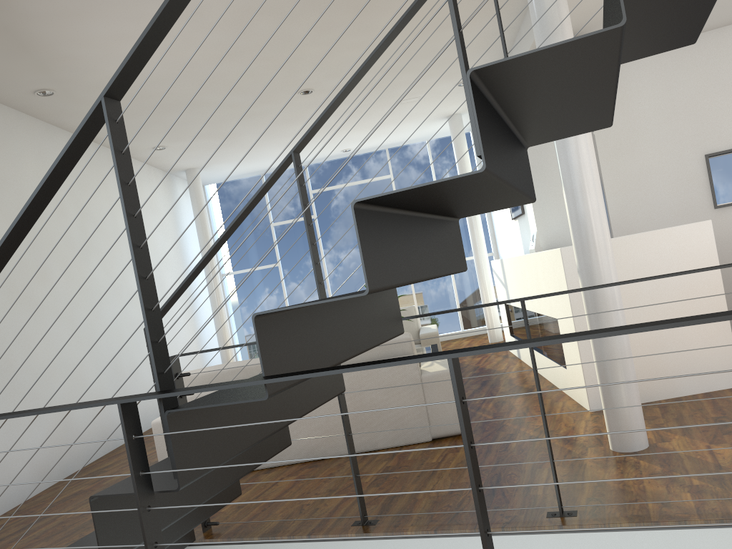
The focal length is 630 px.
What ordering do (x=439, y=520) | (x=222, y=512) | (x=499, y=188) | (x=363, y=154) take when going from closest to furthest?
(x=499, y=188) < (x=439, y=520) < (x=222, y=512) < (x=363, y=154)

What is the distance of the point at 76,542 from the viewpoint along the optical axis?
5.32 feet

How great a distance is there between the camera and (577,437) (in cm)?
282

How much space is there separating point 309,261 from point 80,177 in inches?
130

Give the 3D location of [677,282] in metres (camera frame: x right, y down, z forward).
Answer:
(1.55, -0.05, 3.16)

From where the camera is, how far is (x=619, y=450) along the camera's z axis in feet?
8.29

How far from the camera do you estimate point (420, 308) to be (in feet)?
25.2

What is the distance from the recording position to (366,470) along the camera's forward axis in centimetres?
293

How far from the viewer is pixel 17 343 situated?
12.3 ft

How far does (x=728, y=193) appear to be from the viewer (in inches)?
187

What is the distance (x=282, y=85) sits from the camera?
4.69m

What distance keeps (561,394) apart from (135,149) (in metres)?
4.18

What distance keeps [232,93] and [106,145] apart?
142 cm

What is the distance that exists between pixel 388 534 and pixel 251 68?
127 inches

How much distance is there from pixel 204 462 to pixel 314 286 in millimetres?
6396

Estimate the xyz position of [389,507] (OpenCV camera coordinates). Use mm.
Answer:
(88, 817, 2390)

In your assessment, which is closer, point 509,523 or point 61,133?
point 509,523

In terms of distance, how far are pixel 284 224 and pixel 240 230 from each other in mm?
559

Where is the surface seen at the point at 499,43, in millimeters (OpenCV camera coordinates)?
(983, -1822, 4671)

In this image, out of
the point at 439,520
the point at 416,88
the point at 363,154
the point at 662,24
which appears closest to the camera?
the point at 662,24

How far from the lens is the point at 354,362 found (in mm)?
3306

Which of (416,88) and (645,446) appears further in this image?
(416,88)

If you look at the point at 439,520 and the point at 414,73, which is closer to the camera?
the point at 439,520
